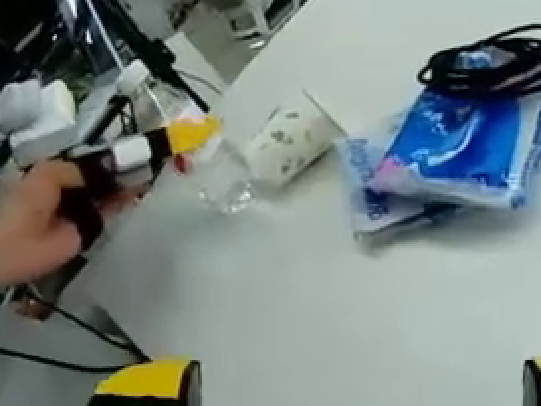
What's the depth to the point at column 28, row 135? 12.0 inches
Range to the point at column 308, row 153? 14.3 inches
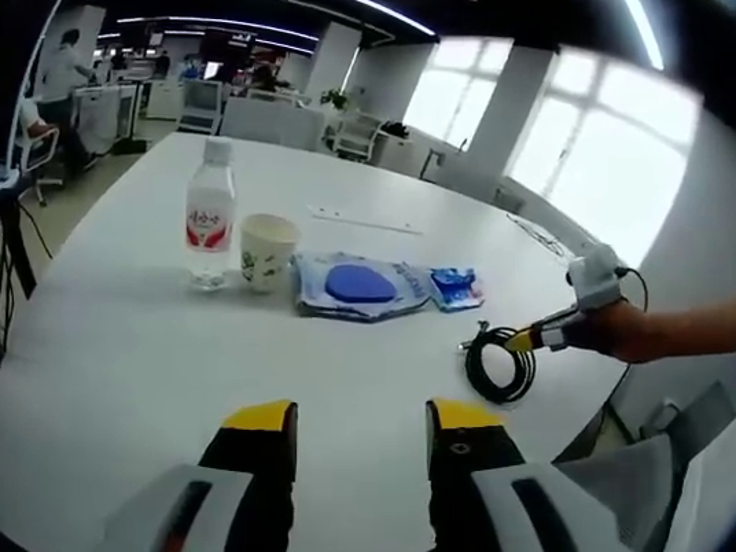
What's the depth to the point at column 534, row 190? 96.7 inches
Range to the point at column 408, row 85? 164.4 inches
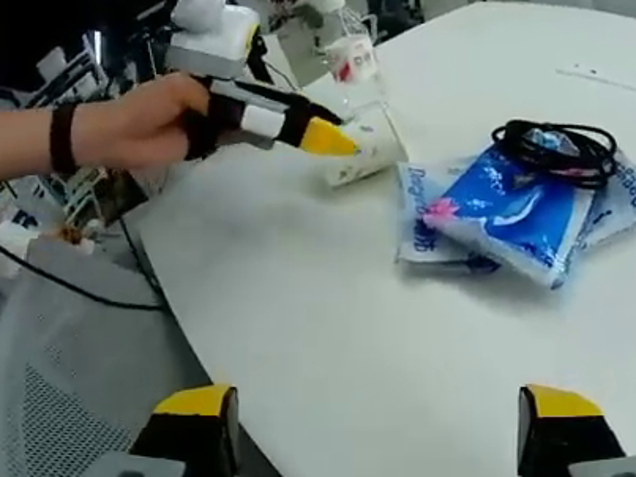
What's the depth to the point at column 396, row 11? 120.9 inches
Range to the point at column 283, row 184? 15.3 inches
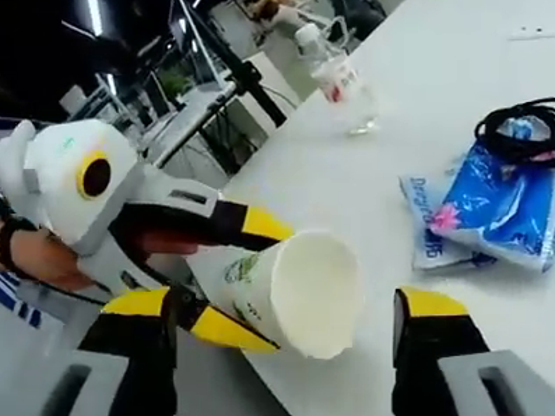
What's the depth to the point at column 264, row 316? 5.5 inches
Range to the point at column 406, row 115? 14.7 inches
